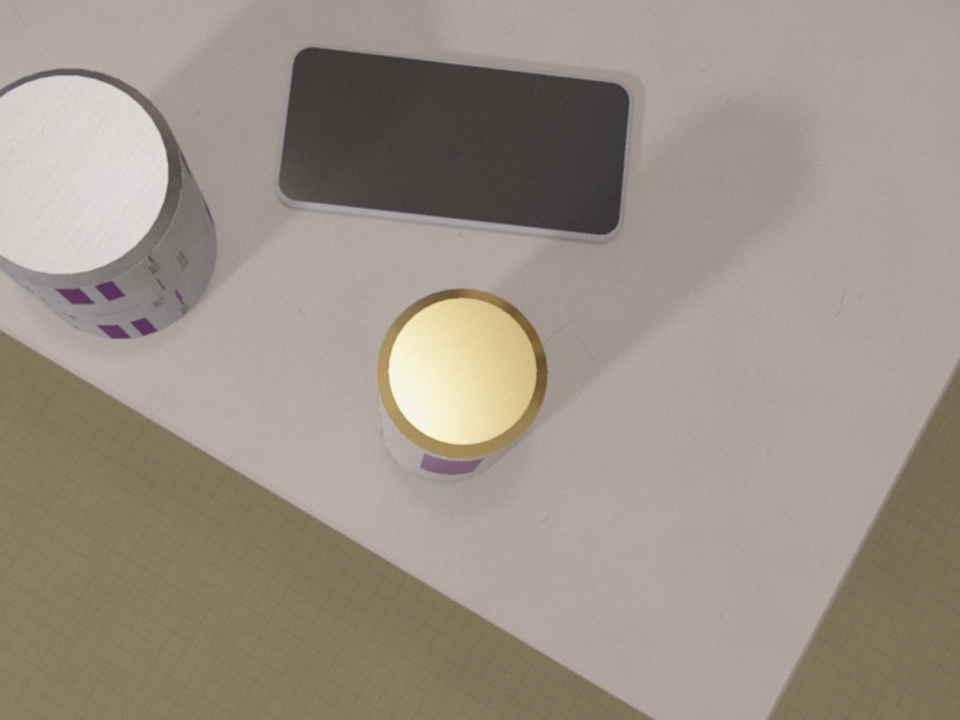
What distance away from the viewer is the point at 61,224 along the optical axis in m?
0.469

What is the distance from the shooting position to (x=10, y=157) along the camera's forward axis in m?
0.471

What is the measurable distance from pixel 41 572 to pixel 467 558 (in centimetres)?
71.2

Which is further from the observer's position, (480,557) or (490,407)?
(480,557)

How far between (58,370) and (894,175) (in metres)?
0.801

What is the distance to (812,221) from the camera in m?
0.601

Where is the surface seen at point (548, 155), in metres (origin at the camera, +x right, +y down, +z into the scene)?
(0.028, -0.082, 0.589)

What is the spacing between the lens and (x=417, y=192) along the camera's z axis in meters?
0.583

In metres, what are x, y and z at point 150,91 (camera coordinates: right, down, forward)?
(-0.133, -0.109, 0.590)

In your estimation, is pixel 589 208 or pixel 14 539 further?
pixel 14 539

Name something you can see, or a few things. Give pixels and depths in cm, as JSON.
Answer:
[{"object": "can", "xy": [99, 205], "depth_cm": 47.1}]

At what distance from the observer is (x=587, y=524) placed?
576 mm

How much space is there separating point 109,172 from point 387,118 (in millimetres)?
145

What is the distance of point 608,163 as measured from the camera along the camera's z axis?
590 millimetres

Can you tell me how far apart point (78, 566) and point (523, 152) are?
734mm

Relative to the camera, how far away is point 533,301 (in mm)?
588

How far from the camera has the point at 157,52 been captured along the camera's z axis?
23.34 inches

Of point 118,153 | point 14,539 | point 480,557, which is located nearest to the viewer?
point 118,153
